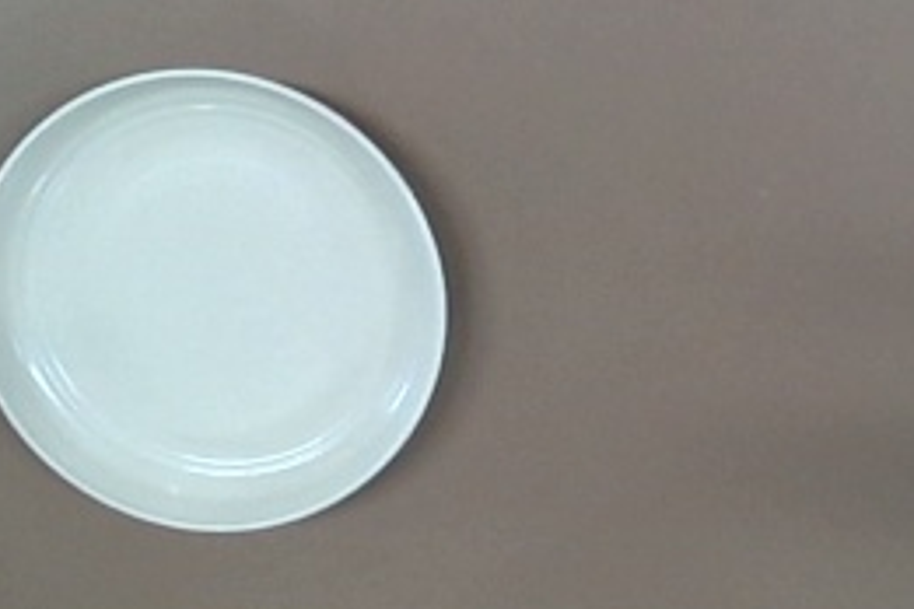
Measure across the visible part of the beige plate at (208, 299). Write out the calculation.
Real span ≈ 20.0 cm
Edges: (206, 71), (206, 530)
Span in pixels = 530 − 71 = 459 px
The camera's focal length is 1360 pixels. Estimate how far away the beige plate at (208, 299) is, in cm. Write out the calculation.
Depth = focal length × real span ÷ span in pixels = 1360 × 20.0 ÷ 459 = 59.3 cm
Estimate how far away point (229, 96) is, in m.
0.550
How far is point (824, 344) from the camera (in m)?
0.587
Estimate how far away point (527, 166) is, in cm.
57.1
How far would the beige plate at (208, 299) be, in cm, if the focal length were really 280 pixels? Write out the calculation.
Depth = focal length × real span ÷ span in pixels = 280 × 20.0 ÷ 459 = 12.2 cm
